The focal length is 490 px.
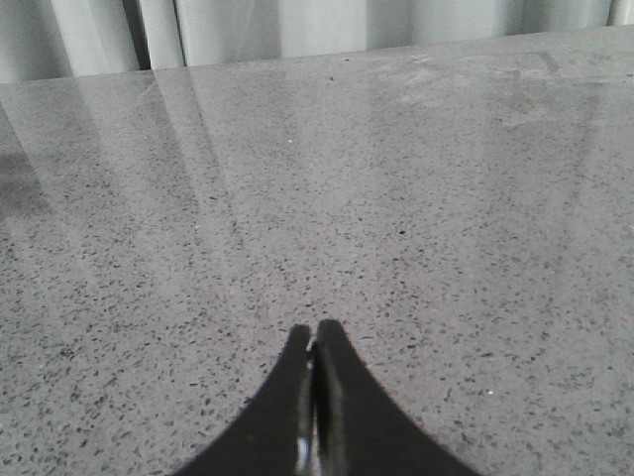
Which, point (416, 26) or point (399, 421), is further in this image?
point (416, 26)

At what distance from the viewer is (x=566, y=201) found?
27.4 cm

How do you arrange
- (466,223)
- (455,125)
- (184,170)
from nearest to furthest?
1. (466,223)
2. (184,170)
3. (455,125)

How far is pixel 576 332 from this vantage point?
7.63 inches

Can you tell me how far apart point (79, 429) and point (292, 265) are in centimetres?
11.5

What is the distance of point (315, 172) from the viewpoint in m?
0.336

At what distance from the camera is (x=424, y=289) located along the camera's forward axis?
22.3 centimetres

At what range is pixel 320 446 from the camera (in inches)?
4.20

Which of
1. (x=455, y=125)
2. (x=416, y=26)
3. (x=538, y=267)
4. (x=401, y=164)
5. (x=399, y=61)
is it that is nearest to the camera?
(x=538, y=267)

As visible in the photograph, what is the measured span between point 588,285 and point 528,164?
0.399 feet

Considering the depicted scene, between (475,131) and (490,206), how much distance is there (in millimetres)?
112

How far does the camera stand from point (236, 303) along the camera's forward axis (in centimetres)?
22.6

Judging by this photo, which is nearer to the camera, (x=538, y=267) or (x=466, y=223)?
(x=538, y=267)

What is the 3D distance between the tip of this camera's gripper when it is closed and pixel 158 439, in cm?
8.8

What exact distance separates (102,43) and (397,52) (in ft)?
1.179

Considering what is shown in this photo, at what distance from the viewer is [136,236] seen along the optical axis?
28.5 centimetres

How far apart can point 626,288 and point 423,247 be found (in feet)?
0.291

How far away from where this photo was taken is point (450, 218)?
0.887 feet

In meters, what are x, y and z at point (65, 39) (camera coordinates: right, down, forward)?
(-0.308, -0.233, 0.612)

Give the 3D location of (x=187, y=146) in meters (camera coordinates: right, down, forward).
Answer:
(-0.102, -0.065, 0.396)

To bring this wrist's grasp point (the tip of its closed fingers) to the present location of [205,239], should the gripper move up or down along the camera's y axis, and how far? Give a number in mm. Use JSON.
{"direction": "up", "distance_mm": 25}

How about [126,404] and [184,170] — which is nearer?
[126,404]

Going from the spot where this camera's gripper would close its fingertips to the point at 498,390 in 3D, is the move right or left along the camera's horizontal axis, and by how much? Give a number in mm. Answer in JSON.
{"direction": "right", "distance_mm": 63}

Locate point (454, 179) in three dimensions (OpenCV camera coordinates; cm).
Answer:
(8.8, -2.9, 30.8)

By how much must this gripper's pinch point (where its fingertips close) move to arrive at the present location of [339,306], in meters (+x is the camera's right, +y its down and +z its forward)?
(0.008, 0.004, 0.101)

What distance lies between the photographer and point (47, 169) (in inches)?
15.02

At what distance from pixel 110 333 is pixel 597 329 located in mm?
203
